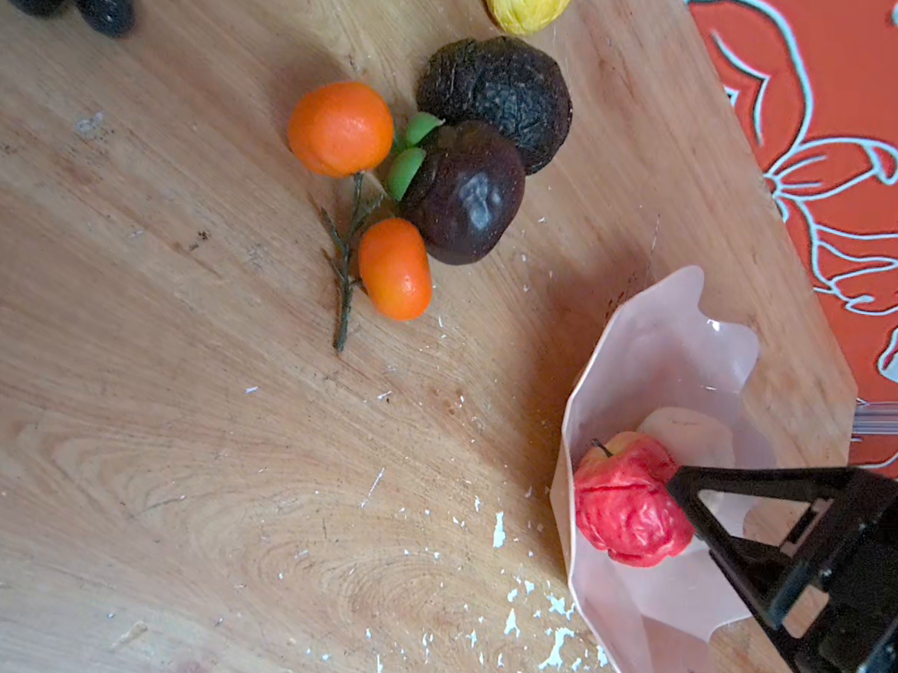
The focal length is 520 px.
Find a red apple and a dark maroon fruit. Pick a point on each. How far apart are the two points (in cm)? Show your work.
Red apple: pixel (629, 516), depth ~ 30.1 cm
Dark maroon fruit: pixel (465, 193), depth ~ 22.7 cm
Difference in the image plane ~ 17.8 cm
Depth difference = 30.1 - 22.7 = 7.4 cm
Distance = sqrt(difference in the image plane**2 + depth difference**2) = sqrt(17.8**2 + 7.4**2) = 19.3 cm
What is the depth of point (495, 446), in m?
0.309
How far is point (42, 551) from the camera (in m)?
0.176
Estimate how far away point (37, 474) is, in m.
0.175
